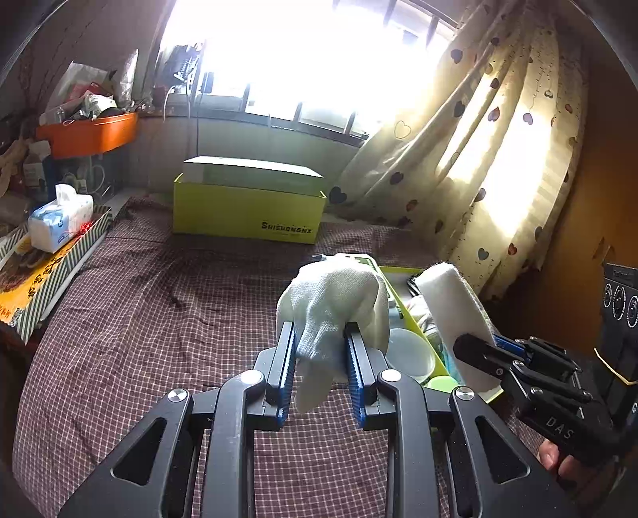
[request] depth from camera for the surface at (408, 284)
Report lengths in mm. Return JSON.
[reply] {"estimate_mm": 451}
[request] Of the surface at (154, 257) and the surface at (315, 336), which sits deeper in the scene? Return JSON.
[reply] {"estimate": "surface at (154, 257)"}
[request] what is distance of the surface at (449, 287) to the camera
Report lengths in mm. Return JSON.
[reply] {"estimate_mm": 141}
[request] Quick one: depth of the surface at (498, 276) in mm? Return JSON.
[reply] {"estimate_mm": 875}
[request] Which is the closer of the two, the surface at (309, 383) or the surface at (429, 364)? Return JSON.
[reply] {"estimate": "surface at (309, 383)"}
